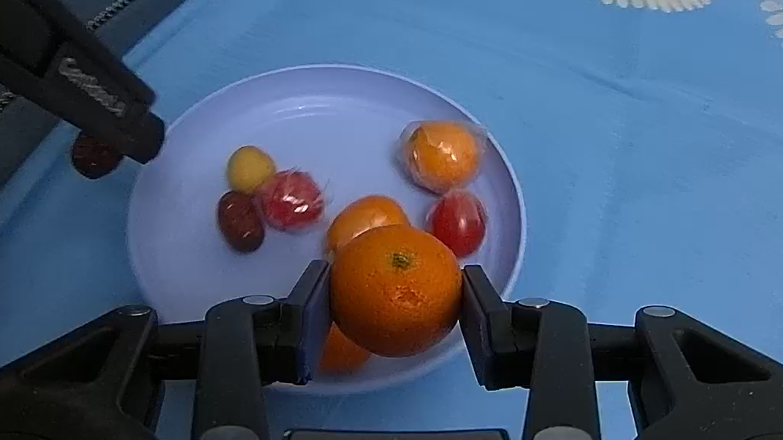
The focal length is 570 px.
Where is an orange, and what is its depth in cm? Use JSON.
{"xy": [397, 291], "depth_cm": 12.5}
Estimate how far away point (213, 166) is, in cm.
30.5
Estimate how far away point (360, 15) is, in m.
0.426
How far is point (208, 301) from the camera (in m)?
0.254
